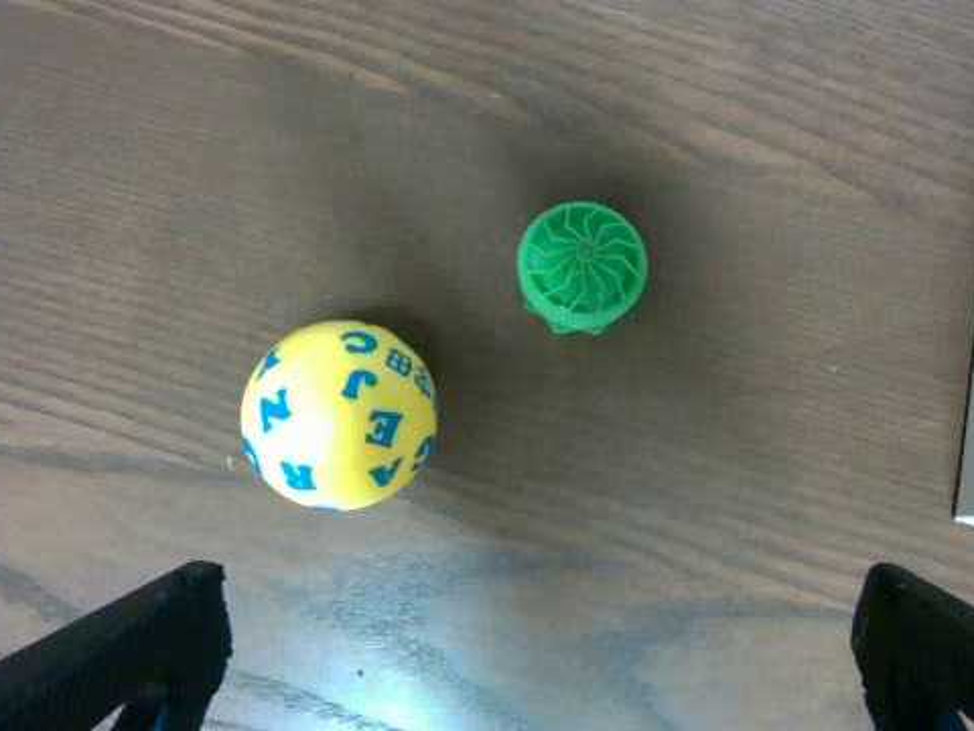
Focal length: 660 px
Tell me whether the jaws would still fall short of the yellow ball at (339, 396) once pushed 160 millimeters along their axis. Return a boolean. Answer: false
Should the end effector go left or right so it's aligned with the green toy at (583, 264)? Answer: right
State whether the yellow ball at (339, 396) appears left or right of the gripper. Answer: left
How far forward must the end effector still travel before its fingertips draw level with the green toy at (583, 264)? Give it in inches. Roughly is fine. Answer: 7 inches
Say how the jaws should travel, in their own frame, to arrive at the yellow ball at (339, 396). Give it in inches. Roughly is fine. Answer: left: 2 inches / down: 1 inch / forward: 4 inches
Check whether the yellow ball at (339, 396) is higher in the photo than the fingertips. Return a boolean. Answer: true
